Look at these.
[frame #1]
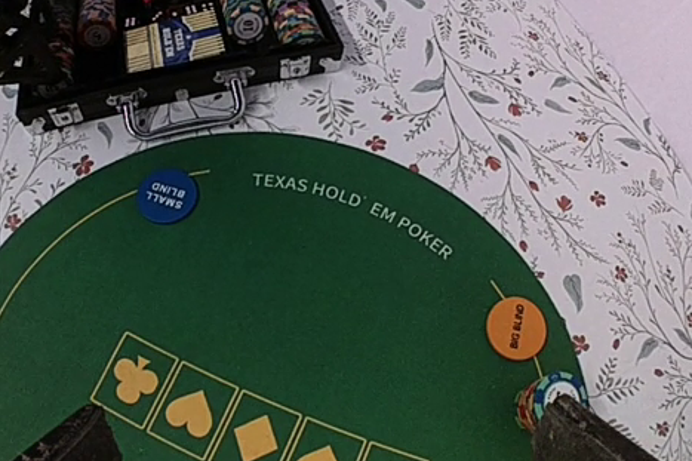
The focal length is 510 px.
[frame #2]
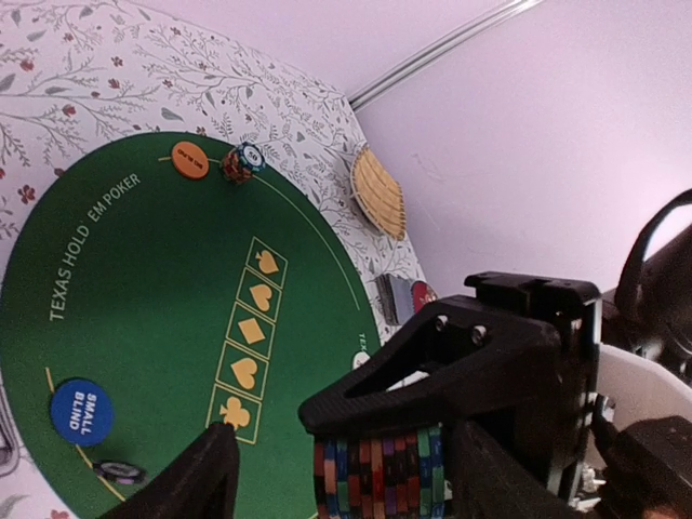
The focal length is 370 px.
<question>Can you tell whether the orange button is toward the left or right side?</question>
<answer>Left.</answer>
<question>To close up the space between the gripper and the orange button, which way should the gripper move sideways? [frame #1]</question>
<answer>Right.</answer>
